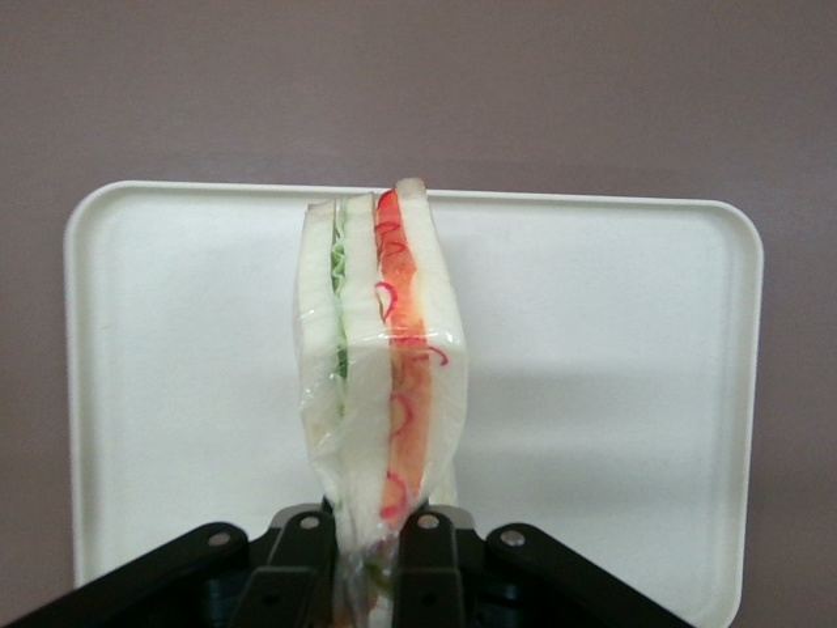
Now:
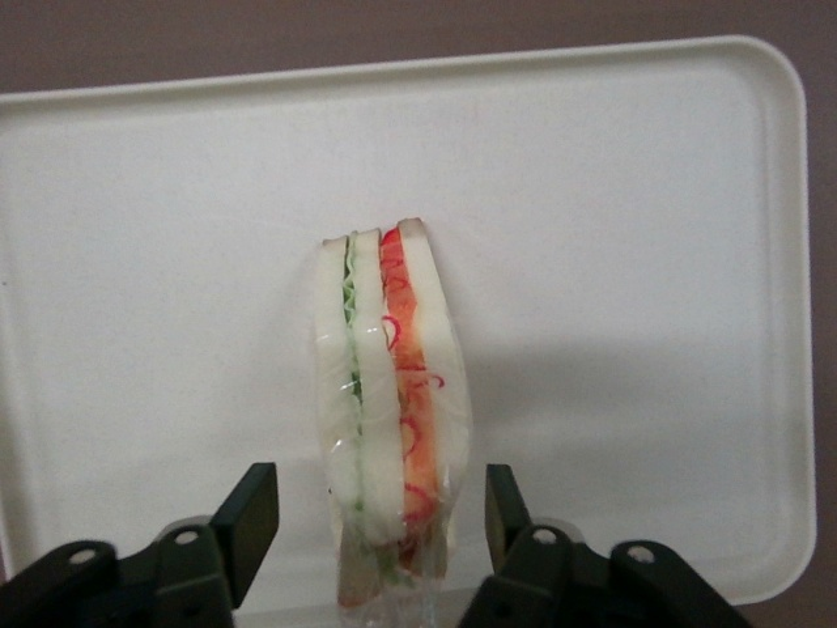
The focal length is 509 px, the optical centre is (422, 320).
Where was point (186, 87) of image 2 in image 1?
[278, 186]
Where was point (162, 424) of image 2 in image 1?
[220, 457]
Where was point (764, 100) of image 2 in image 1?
[733, 250]
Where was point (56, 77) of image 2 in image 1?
[173, 166]
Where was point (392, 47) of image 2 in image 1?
[448, 174]
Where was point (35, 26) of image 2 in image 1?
[164, 125]
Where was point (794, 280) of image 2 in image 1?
[743, 394]
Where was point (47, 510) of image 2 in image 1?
[114, 518]
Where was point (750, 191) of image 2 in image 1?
[716, 320]
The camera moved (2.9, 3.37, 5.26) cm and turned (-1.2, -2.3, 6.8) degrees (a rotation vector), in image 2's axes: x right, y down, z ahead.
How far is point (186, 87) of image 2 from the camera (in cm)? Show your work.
Same point in image 1: (278, 186)
Lens distortion: small
Corrected for the turn = (278, 186) rotated by (1.2, 2.3, -6.8) degrees = (284, 193)
Parallax in y = 193 - 87 = 106 px
Pixels from centre = 193 - 320 = -127 px
Depth = (focal length * move down - pixels from centre * move ahead) / parallax = (509 * 3.37 - (-127) * 5.26) / 106 = (1715.33 - (-668.02)) / 106 = 2383.35 / 106 = 22.5 cm
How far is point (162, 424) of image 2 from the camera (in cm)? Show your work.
Same point in image 1: (220, 457)
Lens distortion: small
Corrected for the turn = (220, 457) rotated by (1.2, 2.3, -6.8) degrees = (261, 465)
Parallax in x = 261 - 162 = 99 px
Pixels from centre = 261 - 422 = -161 px
Depth = (focal length * move right - pixels from centre * move ahead) / parallax = (509 * 2.9 - (-161) * 5.26) / 99 = (1476.1 - (-846.86)) / 99 = 2322.96 / 99 = 23.5 cm
